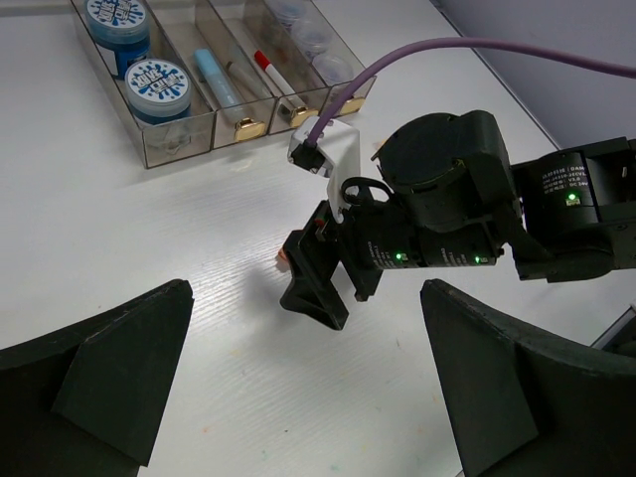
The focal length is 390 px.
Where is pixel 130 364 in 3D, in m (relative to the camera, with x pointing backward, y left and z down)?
(-0.104, 0.051, 0.032)

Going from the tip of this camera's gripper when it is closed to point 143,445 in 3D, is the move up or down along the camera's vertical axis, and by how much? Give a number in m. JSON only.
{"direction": "down", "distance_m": 0.042}

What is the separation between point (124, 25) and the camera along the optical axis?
0.412 m

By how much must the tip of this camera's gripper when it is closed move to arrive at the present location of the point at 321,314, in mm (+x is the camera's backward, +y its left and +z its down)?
(-206, -6, 48)

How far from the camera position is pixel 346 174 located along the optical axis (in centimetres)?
30.4

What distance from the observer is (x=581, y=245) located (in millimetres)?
236

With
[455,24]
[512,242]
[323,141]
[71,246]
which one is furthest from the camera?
[455,24]

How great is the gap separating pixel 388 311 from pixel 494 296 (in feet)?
0.518

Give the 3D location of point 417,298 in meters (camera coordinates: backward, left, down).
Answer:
(-0.456, -0.113, 0.064)

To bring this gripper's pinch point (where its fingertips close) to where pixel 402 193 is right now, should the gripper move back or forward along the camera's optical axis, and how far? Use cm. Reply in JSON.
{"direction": "forward", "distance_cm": 8.7}

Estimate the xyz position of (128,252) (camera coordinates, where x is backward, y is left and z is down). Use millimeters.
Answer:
(-373, 186, 8)

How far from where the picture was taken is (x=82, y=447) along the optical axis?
0.083m

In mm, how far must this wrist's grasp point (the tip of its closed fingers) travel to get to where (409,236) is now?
156

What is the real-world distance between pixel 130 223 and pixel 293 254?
0.646 feet

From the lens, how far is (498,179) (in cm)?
22.1

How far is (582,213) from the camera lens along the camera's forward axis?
0.233 m

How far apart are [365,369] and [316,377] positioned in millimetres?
53

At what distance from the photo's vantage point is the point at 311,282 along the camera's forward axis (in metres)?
0.309

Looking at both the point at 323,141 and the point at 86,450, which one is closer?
the point at 86,450

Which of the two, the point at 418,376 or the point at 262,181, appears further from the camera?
the point at 262,181

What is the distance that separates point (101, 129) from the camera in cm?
42.4

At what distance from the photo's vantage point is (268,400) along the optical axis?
0.353 meters

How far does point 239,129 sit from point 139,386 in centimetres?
36.7

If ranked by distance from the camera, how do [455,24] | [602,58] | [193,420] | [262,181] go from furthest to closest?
[455,24]
[602,58]
[262,181]
[193,420]

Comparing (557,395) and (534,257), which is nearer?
(557,395)

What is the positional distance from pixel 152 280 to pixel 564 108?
77.0 centimetres

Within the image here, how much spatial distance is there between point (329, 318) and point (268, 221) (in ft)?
0.473
